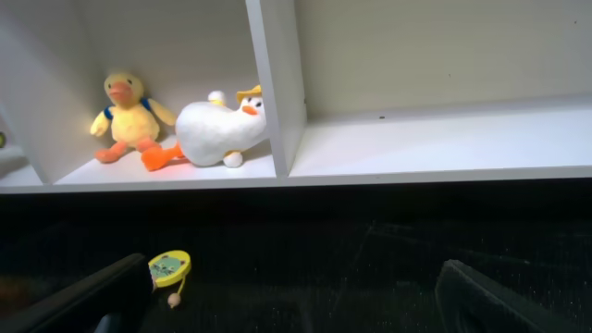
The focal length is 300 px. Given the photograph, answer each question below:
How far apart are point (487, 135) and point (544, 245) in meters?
0.129

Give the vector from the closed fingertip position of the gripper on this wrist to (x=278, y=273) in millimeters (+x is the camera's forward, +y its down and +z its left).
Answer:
(224, 80, 17)

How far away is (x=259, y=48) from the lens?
275 mm

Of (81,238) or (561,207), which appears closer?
(561,207)

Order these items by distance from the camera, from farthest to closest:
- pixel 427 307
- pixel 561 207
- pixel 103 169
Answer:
pixel 103 169 → pixel 561 207 → pixel 427 307

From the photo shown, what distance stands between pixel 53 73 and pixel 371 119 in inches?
16.90

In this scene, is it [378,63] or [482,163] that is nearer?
[482,163]

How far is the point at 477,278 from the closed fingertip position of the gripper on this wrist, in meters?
0.052

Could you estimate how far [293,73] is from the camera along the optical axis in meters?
0.392

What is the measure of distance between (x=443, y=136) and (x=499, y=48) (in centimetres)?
16.5

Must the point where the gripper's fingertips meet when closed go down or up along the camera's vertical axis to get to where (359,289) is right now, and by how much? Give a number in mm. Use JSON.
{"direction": "down", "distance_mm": 85}

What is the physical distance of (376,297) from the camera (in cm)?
28.1

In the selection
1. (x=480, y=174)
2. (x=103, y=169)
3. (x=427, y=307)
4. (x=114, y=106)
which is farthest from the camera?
(x=114, y=106)

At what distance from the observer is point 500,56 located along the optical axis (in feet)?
1.353

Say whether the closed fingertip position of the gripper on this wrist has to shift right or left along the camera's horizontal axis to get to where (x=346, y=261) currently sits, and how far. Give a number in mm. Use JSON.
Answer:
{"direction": "right", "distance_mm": 55}

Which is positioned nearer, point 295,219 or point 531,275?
point 531,275

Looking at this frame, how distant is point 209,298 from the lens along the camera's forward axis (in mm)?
305

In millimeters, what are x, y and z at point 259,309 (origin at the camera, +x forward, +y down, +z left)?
(286, 132, 33)

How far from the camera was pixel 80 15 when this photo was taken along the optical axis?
1.405ft

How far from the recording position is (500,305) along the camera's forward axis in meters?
0.068

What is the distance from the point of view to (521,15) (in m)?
0.389

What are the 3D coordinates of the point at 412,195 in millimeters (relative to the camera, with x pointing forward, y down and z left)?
(408, 35, -159)

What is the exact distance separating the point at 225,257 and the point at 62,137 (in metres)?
0.267

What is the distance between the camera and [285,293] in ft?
0.979

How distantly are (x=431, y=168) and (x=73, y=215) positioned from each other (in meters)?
0.547

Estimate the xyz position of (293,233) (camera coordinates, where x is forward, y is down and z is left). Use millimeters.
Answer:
(379, 80, 1)

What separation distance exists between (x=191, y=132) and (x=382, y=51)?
0.287 metres
